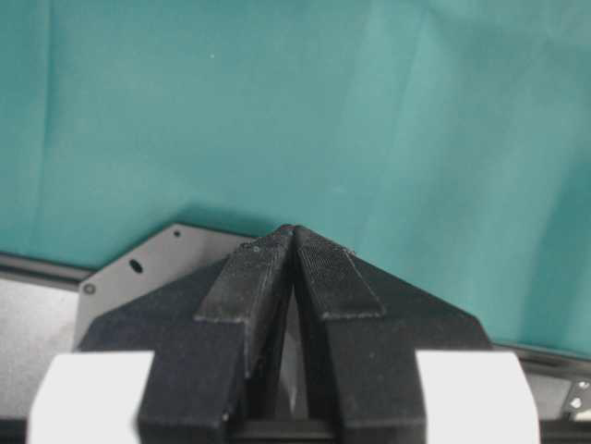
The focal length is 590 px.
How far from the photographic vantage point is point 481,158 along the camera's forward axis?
43.9 cm

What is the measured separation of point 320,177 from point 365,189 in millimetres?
35

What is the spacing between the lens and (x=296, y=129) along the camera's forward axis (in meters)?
0.426

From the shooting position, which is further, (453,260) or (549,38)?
(453,260)

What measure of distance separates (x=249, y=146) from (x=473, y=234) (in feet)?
0.612

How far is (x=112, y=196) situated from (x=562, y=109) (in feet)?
1.111

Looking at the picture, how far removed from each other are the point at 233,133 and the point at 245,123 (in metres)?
0.011

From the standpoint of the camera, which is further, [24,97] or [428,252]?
[428,252]

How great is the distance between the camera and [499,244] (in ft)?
1.516

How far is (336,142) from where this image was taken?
430 millimetres

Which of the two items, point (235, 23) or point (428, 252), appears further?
point (428, 252)

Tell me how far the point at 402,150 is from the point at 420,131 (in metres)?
0.019

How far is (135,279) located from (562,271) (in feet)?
1.108

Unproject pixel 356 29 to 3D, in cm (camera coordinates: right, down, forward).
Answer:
(5.0, -13.0, 40.5)

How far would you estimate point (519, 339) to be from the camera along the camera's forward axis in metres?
0.490

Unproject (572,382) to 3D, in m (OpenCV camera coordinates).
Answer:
(0.250, 0.142, 0.507)

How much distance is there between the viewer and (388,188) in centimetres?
44.3

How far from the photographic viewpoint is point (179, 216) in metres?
0.443

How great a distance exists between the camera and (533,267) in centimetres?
47.0

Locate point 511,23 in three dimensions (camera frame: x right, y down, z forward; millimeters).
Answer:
(158, -136, 409)

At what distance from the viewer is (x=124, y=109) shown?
0.415 m
